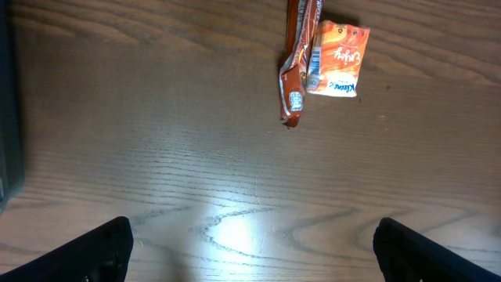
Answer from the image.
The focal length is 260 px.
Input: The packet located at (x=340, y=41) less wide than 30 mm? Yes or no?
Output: no
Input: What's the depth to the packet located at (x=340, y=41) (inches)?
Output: ~10.1 in
